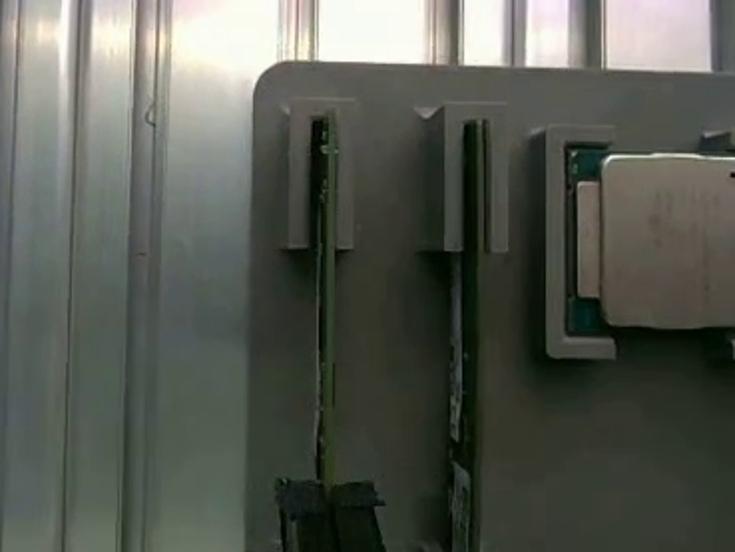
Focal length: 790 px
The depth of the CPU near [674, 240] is 20.1 cm.
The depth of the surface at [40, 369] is 20.2 cm.
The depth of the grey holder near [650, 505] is 21.5 cm.
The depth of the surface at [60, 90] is 20.1 cm.
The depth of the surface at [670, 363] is 21.5 cm.
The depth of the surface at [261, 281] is 20.3 cm.
